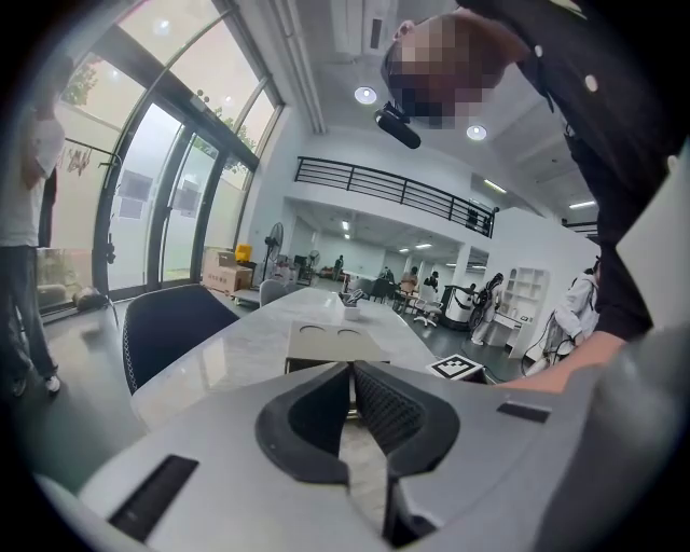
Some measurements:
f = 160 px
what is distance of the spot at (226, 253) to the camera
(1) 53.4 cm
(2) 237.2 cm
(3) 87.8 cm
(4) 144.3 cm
2
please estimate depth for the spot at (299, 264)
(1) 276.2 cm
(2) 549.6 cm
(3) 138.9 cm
2
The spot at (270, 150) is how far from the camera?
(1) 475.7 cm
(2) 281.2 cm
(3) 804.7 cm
2
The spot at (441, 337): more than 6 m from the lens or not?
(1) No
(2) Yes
1
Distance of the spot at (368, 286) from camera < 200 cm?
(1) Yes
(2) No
2
